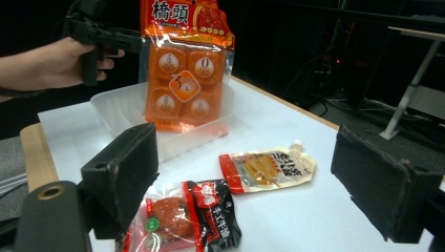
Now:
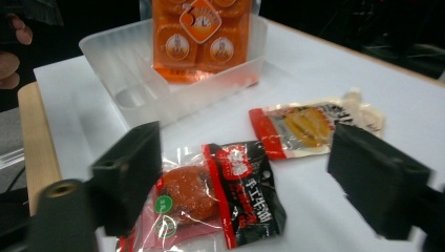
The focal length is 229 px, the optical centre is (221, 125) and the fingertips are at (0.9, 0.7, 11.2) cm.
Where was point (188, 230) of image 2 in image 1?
[169, 244]
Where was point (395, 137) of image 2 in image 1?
[323, 178]
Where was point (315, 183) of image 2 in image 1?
[264, 211]
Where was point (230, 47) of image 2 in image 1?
[206, 106]
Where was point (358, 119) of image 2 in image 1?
[298, 164]
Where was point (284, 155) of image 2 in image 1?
[243, 190]
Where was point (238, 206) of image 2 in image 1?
[207, 226]
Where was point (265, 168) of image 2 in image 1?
[228, 199]
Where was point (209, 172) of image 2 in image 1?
[186, 202]
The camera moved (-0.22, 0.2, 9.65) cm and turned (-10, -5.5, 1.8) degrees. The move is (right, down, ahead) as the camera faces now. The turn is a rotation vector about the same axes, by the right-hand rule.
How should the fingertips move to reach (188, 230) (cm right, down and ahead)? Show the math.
Match in image 1: (169, 244)
Lens distortion: small
Without the rotation = (169, 244) rotated by (10, 5.5, -1.8) degrees = (197, 197)
Shift in y = 197 − 230 = -33 px
Pixels from centre = 197 − 125 = 72 px
Depth = (focal length × move down − pixels from centre × move ahead) ÷ shift = (229 × 0.2 − 72 × 9.65) ÷ (-33) = (45.8 − 694.8) ÷ (-33) = -649 ÷ (-33) = 19.7 cm
Right of the camera = (x − centre x) × depth ÷ focal length = (188 − 221) × 19.7 ÷ 229 = -2.8 cm
Down from the camera = (y − centre y) × depth ÷ focal length = (230 − 125) × 19.7 ÷ 229 = 9.0 cm
From the fingertips = (right, down, depth) − fingertips = (-2.8, 9.0, 19.7) − (0.9, 0.7, 11.2) = (-3.7, 8.3, 8.5) cm
Between the fingers? no
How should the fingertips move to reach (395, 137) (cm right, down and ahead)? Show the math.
Match in image 1: (323, 178)
Lens distortion: small
Without the rotation = (323, 178) rotated by (10, 5.5, -1.8) degrees = (349, 135)
Shift in x = 349 − 395 = -46 px
Pixels from centre = 349 − 221 = 128 px
Depth = (focal length × move right − pixels from centre × move ahead) ÷ shift = (229 × (-0.22) − 128 × 9.65) ÷ (-46) = (-50.38 − 1235.2) ÷ (-46) = -1285.58 ÷ (-46) = 27.9 cm
Right of the camera = (x − centre x) × depth ÷ focal length = (395 − 221) × 27.9 ÷ 229 = 21.2 cm
Down from the camera = (y − centre y) × depth ÷ focal length = (137 − 125) × 27.9 ÷ 229 = 1.5 cm
From the fingertips = (right, down, depth) − fingertips = (21.2, 1.5, 27.9) − (0.9, 0.7, 11.2) = (20.3, 0.8, 16.7) cm
Between the fingers? no
